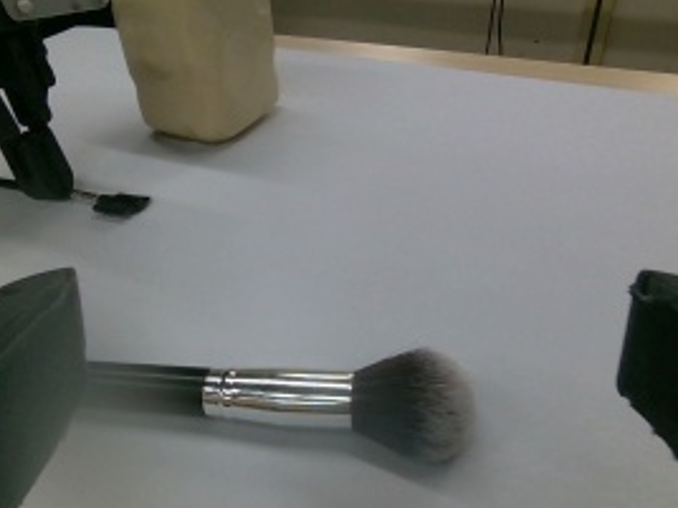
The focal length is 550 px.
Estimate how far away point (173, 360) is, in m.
0.219
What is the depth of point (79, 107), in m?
0.449
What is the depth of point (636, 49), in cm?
128.3
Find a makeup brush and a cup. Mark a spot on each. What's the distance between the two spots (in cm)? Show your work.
Makeup brush: pixel (400, 400), depth: about 16.8 cm
Cup: pixel (191, 3), depth: about 31.0 cm
Offset in the image plane: about 20.7 cm
Depth offset = 31.0 - 16.8 = 14.2 cm
Total distance = sqrt(offset in the image plane^2 + depth offset^2) = sqrt(20.7^2 + 14.2^2) = 25.1 cm
